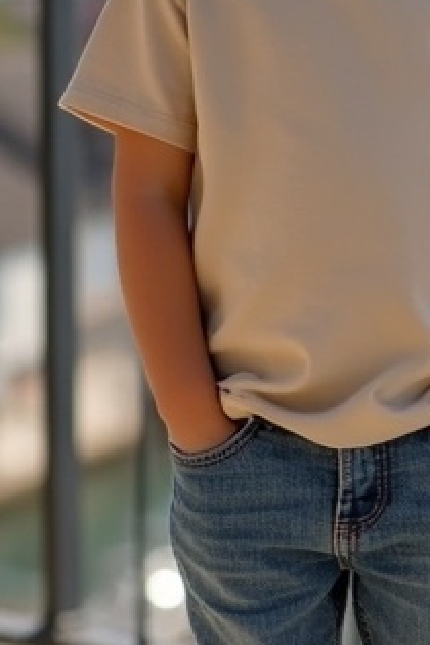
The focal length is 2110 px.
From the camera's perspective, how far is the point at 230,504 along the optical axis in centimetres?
175

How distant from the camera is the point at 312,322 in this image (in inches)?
67.1

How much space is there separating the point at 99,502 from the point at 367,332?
4957 cm

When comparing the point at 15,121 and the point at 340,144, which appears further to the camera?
the point at 15,121

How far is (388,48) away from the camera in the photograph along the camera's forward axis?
1.69 meters

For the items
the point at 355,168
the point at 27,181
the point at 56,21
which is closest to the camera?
the point at 355,168

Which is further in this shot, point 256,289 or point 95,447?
point 95,447

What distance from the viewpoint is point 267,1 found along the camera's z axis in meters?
1.69

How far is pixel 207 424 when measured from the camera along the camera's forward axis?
174 cm

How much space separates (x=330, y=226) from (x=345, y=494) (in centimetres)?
22

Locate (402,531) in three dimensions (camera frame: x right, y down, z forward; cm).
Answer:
(15, 17, 173)

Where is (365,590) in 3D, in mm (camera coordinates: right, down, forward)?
(128, 227, 1812)

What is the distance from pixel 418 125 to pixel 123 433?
1980 inches

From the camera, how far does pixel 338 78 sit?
5.53 feet

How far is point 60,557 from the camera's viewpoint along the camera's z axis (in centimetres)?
305

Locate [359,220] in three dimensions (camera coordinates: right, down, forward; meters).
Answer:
(0.12, -0.08, 1.69)

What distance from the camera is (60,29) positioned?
2938mm

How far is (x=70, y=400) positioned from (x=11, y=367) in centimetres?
4723

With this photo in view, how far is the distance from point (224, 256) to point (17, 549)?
45250 millimetres

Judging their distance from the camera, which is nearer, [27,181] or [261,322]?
[261,322]

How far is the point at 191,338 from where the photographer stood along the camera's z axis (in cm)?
175

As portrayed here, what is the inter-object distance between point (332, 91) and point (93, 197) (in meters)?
52.5

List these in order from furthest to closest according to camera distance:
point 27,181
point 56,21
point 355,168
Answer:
1. point 27,181
2. point 56,21
3. point 355,168
